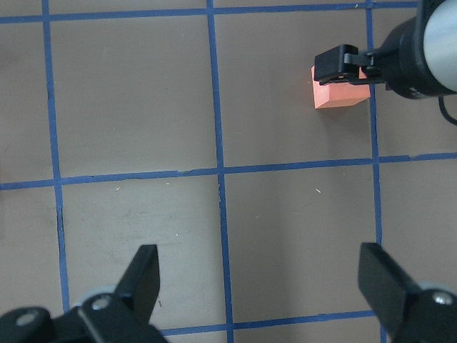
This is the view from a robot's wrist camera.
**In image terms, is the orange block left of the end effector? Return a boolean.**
False

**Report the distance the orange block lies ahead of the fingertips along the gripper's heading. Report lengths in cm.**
31.6 cm.

